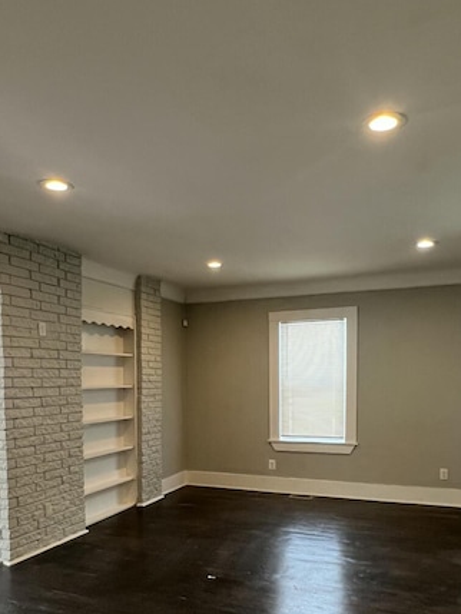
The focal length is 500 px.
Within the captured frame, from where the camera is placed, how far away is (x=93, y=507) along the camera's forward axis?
496 centimetres

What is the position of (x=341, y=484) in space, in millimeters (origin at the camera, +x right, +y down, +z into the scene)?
(1397, 2262, 5919)

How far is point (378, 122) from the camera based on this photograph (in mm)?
2449

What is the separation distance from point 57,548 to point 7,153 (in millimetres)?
3162

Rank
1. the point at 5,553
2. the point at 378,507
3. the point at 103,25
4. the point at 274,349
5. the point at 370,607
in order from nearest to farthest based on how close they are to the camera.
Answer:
the point at 103,25
the point at 370,607
the point at 5,553
the point at 378,507
the point at 274,349

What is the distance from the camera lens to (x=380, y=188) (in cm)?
329

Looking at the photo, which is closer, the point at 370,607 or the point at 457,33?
the point at 457,33

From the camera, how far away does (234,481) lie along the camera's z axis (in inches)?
254

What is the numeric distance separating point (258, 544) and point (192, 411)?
2.90 metres

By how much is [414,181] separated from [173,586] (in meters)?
3.09

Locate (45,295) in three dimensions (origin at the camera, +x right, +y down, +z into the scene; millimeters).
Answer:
(-1607, -45, 4391)

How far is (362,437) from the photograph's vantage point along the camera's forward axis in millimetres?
5905

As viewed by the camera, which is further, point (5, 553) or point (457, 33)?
point (5, 553)

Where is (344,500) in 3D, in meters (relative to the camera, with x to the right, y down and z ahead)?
(1.40, 2.40, 5.75)

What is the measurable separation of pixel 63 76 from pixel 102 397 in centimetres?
385

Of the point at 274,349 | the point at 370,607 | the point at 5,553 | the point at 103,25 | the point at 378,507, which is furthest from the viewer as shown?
the point at 274,349

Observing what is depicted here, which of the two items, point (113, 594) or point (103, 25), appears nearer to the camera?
point (103, 25)

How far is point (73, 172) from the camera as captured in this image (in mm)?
2978

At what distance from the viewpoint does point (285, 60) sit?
2009mm

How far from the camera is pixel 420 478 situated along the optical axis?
5.60 metres

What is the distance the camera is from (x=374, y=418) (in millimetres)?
5897

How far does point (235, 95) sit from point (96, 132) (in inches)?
27.8

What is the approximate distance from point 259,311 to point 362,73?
465cm
